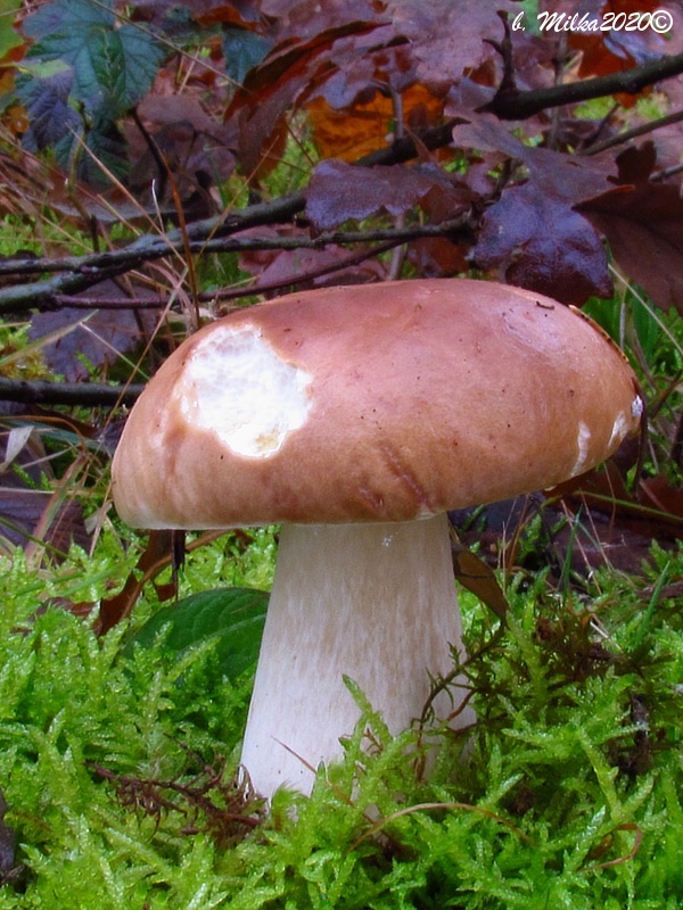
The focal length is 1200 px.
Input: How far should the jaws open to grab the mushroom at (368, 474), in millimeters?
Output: Around 117 millimeters.
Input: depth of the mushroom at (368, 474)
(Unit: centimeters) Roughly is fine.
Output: Around 24 centimeters.
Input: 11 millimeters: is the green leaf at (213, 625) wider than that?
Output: Yes.
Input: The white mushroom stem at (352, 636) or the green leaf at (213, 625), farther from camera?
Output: The green leaf.
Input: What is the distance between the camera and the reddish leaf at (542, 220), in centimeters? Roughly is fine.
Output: Around 30 centimeters.
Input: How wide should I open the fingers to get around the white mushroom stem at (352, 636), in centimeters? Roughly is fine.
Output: Around 6 centimeters.
